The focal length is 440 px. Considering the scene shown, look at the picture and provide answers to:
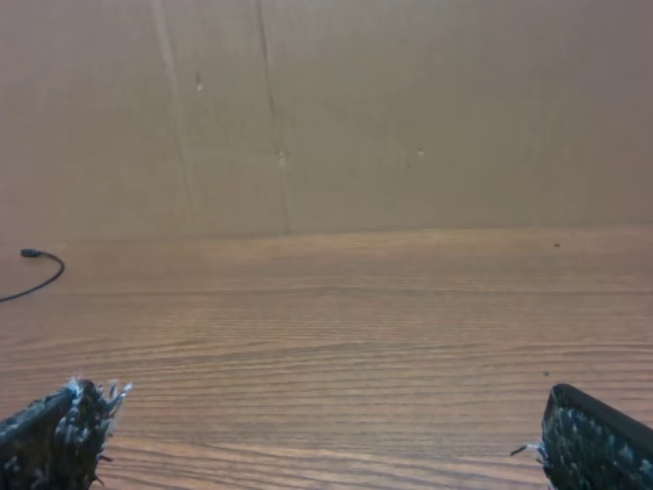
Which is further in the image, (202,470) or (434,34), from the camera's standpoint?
(434,34)

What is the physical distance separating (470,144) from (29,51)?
625mm

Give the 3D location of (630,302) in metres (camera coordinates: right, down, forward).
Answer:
(0.296, 0.056, 0.423)

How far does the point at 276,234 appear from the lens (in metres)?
0.671

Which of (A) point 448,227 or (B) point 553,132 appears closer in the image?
(B) point 553,132

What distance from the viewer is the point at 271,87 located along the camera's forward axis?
0.587 meters

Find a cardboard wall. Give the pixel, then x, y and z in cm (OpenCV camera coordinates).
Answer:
[442,109], at (15.0, -17.4, 56.3)

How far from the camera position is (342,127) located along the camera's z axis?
59.3cm

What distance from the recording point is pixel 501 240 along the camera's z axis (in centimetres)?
57.3

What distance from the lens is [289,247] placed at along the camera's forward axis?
0.625 metres

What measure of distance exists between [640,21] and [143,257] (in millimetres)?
696

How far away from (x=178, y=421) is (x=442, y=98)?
469mm

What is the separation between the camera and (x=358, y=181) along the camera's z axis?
619mm

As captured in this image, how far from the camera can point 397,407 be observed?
337 mm

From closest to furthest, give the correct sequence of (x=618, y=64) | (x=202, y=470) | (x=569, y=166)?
(x=202, y=470), (x=618, y=64), (x=569, y=166)

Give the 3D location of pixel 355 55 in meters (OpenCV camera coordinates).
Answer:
(0.037, -0.240, 0.555)

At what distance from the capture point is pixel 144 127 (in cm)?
63.8

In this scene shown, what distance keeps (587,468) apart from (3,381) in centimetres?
49.6
